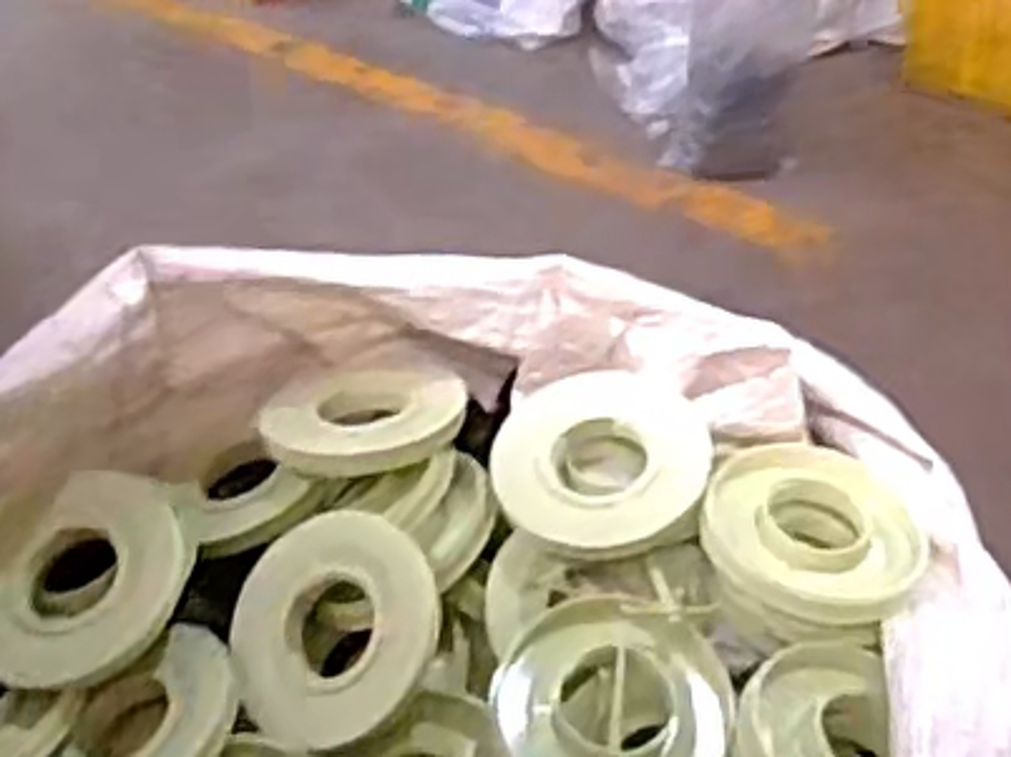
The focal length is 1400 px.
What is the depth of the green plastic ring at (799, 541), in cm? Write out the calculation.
Endpoints: (698, 542), (928, 544)
Actual size ≈ 13.6 cm
Apparent size = √((928 − 698)² + (544 − 542)²) = 230 px
Depth = focal length × actual size ÷ apparent size = 1400 × 13.6 ÷ 230 = 82.8 cm
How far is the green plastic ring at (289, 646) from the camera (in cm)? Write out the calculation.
Endpoints: (339, 510), (337, 750)
Actual size ≈ 13.8 cm
Apparent size = √((339 − 337)² + (750 − 510)²) = 240 px
Depth = focal length × actual size ÷ apparent size = 1400 × 13.8 ÷ 240 = 80.5 cm
